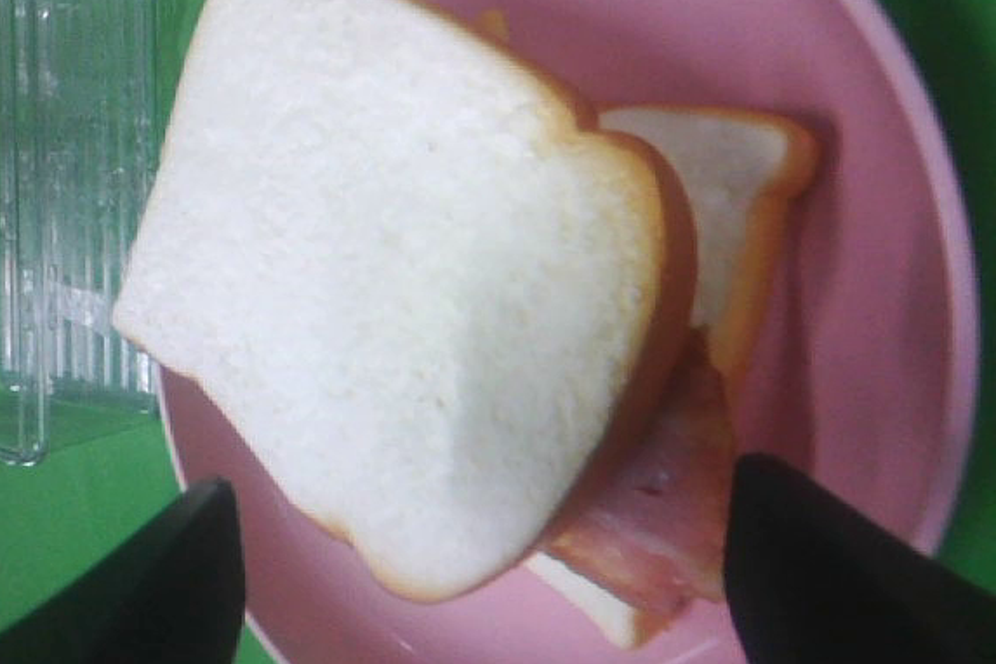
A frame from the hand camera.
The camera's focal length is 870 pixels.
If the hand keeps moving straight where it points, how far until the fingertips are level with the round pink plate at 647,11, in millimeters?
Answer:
90 mm.
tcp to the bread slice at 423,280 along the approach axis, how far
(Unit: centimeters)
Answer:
That'd be 5.4 cm.
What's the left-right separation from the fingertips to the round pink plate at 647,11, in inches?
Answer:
Roughly 1.5 in to the right for the round pink plate at 647,11.
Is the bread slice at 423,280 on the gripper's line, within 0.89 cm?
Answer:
No
